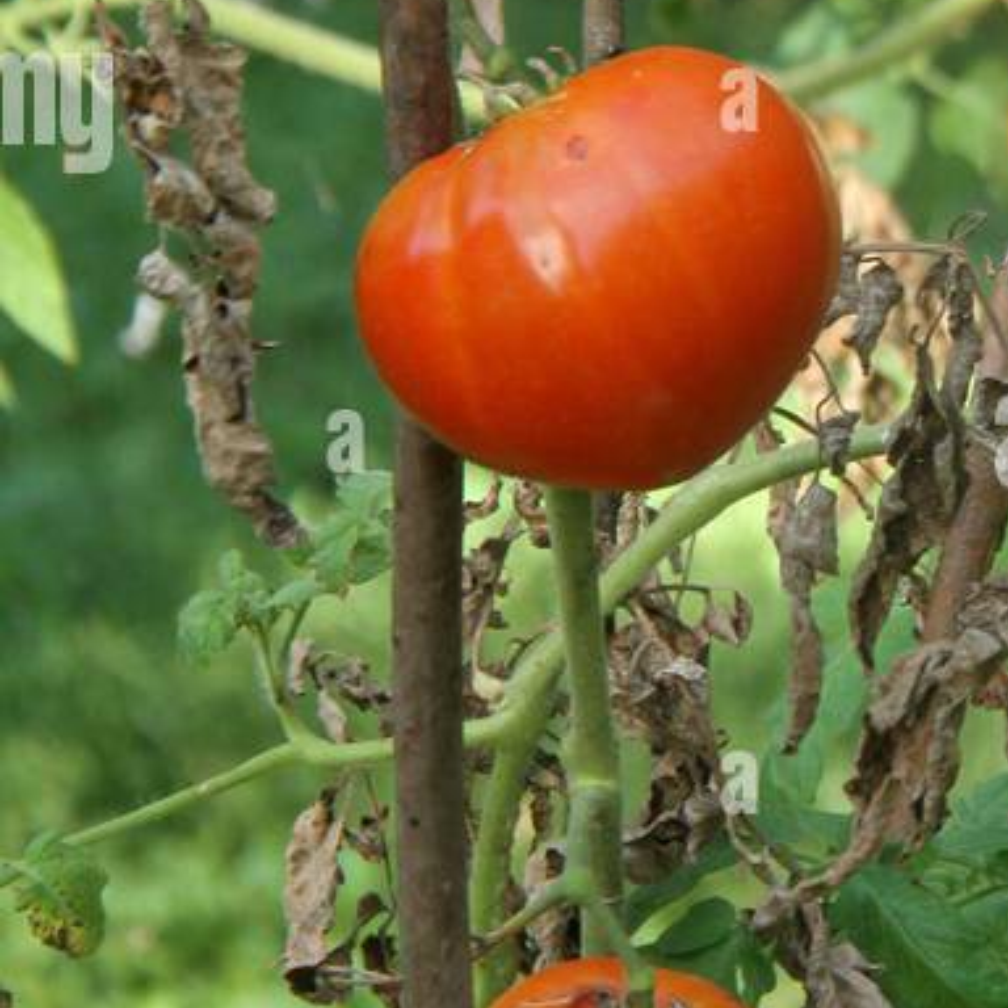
Estimate the red tomato at (607, 274)'s real width, not how big it looks in the image. Reply in plain English.

That'd be about 8.3 cm.

